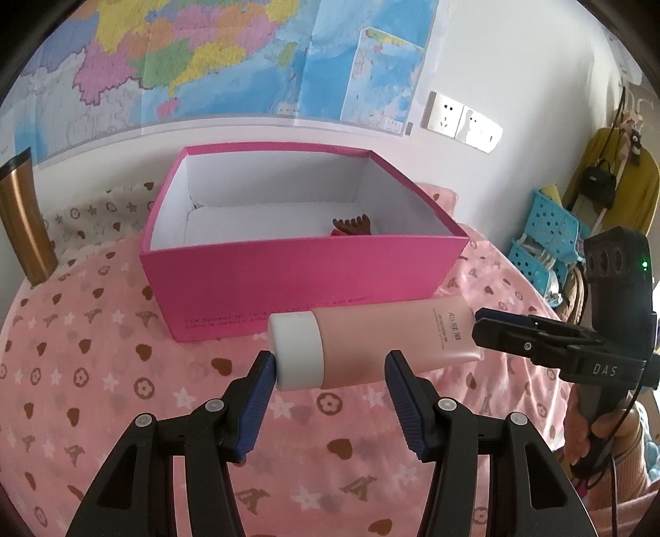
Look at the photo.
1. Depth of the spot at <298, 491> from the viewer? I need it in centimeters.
13.8
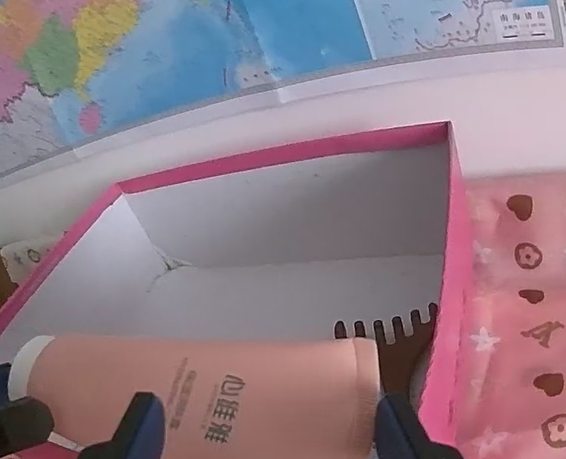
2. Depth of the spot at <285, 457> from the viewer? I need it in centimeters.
11.6
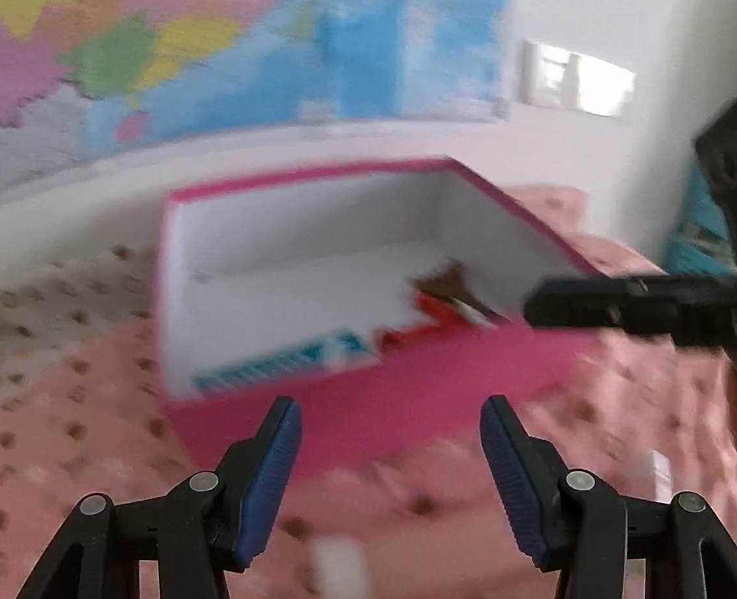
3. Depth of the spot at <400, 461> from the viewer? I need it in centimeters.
25.4
